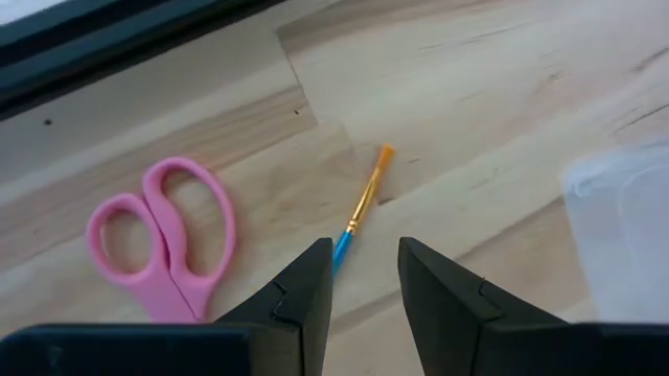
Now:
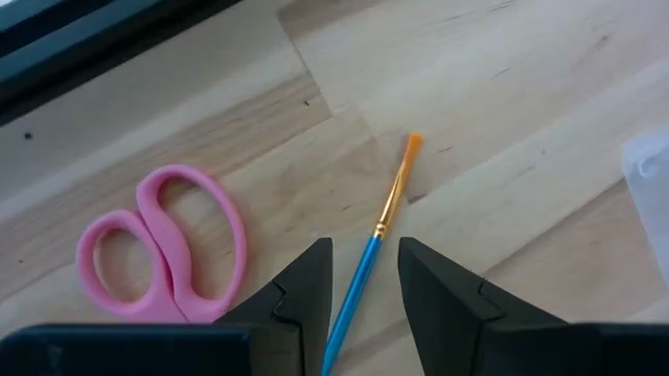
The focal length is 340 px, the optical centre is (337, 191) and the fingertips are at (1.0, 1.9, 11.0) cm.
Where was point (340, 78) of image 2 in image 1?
[326, 92]
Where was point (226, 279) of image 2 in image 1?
[216, 259]
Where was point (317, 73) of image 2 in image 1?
[306, 86]
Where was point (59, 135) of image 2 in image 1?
[75, 123]
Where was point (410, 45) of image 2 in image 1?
[390, 68]
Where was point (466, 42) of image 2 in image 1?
[439, 69]
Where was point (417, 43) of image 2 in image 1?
[397, 67]
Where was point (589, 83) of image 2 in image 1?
[539, 113]
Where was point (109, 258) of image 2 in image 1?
[114, 234]
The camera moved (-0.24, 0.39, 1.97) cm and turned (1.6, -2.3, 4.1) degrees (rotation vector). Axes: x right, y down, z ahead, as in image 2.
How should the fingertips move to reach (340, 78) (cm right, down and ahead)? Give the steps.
Same point in image 1: (326, 92)
Lens distortion: small
Without the rotation = (326, 92) rotated by (-1.6, 2.3, -4.1) degrees = (333, 103)
Disparity in y = 103 − 78 = 25 px
Pixels from centre = 103 − 191 = -88 px
Depth = (focal length × move down − pixels from centre × move ahead) ÷ disparity = (340 × 0.39 − (-88) × 1.97) ÷ 25 = (132.6 − (-173.36)) ÷ 25 = 305.96 ÷ 25 = 12.2 cm
Right of the camera = (x − centre x) × depth ÷ focal length = (340 − 337) × 12.2 ÷ 340 = 0.1 cm
Down from the camera = (y − centre y) × depth ÷ focal length = (78 − 191) × 12.2 ÷ 340 = -4.1 cm
Offset = (right, down, depth) − fingertips = (0.1, -4.1, 12.2) − (1.0, 1.9, 11.0) = (-0.9, -6.0, 1.2) cm
Would the fingertips close on that exact spot? no
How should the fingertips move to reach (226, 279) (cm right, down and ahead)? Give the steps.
Same point in image 1: (216, 259)
Lens distortion: small
Without the rotation = (216, 259) rotated by (-1.6, 2.3, -4.1) degrees = (236, 276)
Disparity in x = 236 − 226 = 10 px
Pixels from centre = 236 − 337 = -101 px
Depth = (focal length × move right − pixels from centre × move ahead) ÷ disparity = (340 × (-0.24) − (-101) × 1.97) ÷ 10 = (-81.6 − (-198.97)) ÷ 10 = 117.37 ÷ 10 = 11.7 cm
Right of the camera = (x − centre x) × depth ÷ focal length = (226 − 337) × 11.7 ÷ 340 = -3.8 cm
Down from the camera = (y − centre y) × depth ÷ focal length = (279 − 191) × 11.7 ÷ 340 = 3.0 cm
Offset = (right, down, depth) − fingertips = (-3.8, 3.0, 11.7) − (1.0, 1.9, 11.0) = (-4.8, 1.1, 0.7) cm
Would the fingertips close on that exact spot? maybe
